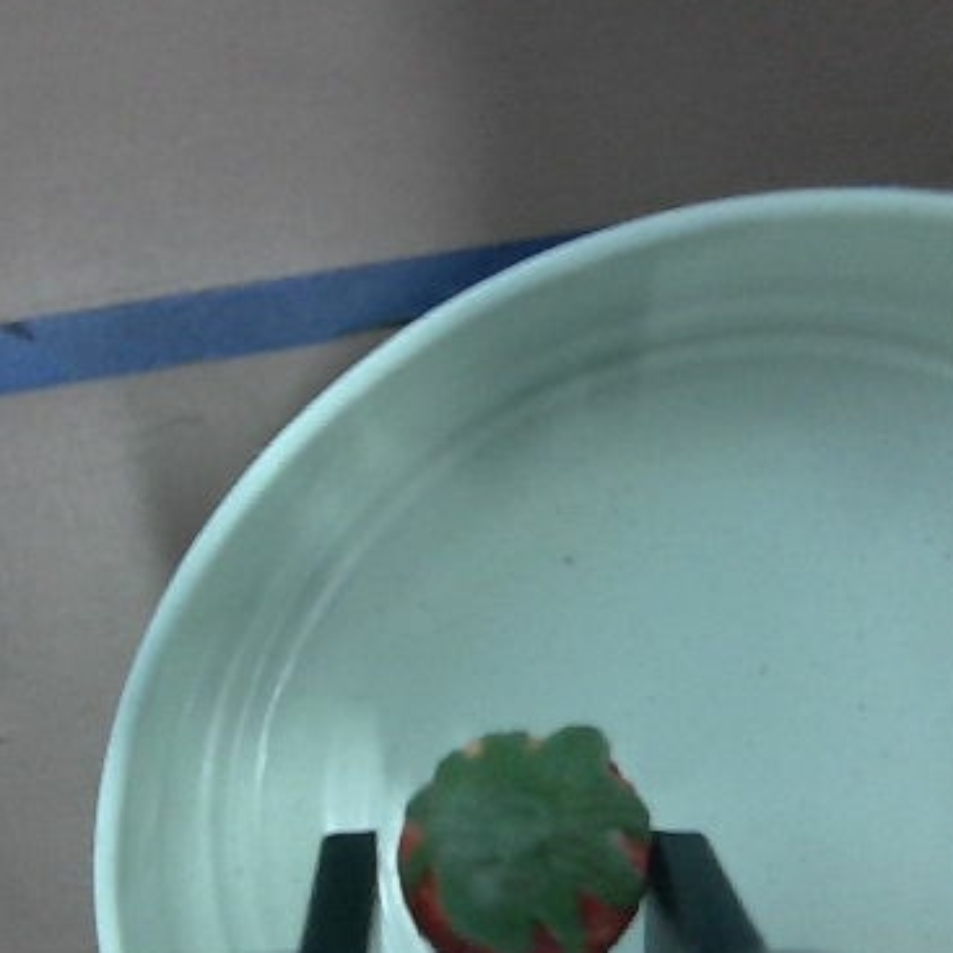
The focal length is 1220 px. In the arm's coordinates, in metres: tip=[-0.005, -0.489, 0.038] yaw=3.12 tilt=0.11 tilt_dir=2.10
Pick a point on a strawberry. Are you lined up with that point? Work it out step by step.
Strawberry: at (523, 845)
Spot straight below the gripper: (518, 903)
Gap right in the image ≈ 0.000 m
Gap up in the image ≈ 0.012 m
Image right, in the arm's axes = (cos(yaw), sin(yaw)) = (cos(3.12), sin(3.12)) = (-1.000, 0.022)
Image up, in the arm's axes = (-sin(yaw), cos(yaw)) = (-0.022, -1.000)
Move = gap right × image right + gap up × image up = 0.000 × (-1.000, 0.022) + 0.012 × (-0.022, -1.000) = (0.000, -0.012) m
Goal = tip + move = (-0.005, -0.489) + (0.000, -0.012) = (-0.005, -0.501) m
Distance to move = √(0.000² + (-0.012)²) = 0.012 m
Lined up (within 0.02 m)? 0.012 < 0.02, so yes
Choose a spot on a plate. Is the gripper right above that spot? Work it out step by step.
Plate: at (821, 494)
Spot straight below the gripper: (518, 903)
Gap right in the image ≈ 0.047 m
Gap up in the image ≈ 0.047 m
Image right, in the arm's axes = (cos(yaw), sin(yaw)) = (cos(3.12), sin(3.12)) = (-1.000, 0.022)
Image up, in the arm's axes = (-sin(yaw), cos(yaw)) = (-0.022, -1.000)
Move = gap right × image right + gap up × image up = 0.047 × (-1.000, 0.022) + 0.047 × (-0.022, -1.000) = (-0.048, -0.046) m
Goal = tip + move = (-0.005, -0.489) + (-0.048, -0.046) = (-0.053, -0.535) m
Distance to move = √((-0.048)² + (-0.046)²) = 0.066 m
Lined up (within 0.02 m)? 0.066 ≥ 0.02, so no
